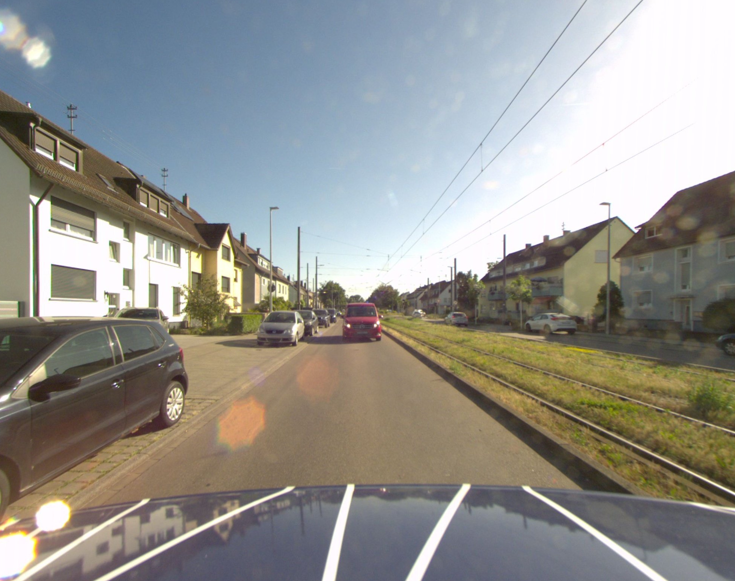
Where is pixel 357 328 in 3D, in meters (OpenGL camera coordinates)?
(-0.55, -1.87, -16.29)

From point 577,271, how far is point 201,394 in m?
41.4

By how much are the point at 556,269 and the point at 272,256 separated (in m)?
32.4

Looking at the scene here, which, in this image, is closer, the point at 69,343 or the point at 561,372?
the point at 69,343

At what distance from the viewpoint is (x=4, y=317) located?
36.9 ft

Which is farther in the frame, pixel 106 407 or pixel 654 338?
pixel 654 338

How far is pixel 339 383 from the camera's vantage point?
24.9 ft

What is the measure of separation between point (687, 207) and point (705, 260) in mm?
6328

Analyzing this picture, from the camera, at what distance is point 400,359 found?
434 inches

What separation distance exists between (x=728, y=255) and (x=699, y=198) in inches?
306

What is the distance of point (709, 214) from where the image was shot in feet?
82.8

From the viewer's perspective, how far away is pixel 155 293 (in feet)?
66.0

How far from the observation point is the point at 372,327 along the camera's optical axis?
1711cm

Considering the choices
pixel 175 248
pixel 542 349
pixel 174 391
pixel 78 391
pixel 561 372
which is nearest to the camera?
pixel 78 391

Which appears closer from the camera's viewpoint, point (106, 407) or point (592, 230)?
point (106, 407)

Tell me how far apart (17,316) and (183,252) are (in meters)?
12.1

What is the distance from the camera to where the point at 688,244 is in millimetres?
24688

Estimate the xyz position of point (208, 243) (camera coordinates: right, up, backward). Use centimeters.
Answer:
(-1273, 370, -2691)

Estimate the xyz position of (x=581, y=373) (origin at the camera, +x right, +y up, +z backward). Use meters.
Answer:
(5.22, -2.07, -8.54)

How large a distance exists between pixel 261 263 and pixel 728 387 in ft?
146

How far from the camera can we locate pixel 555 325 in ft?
76.0

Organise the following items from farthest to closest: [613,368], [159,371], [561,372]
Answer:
[613,368] → [561,372] → [159,371]

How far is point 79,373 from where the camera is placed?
3050mm
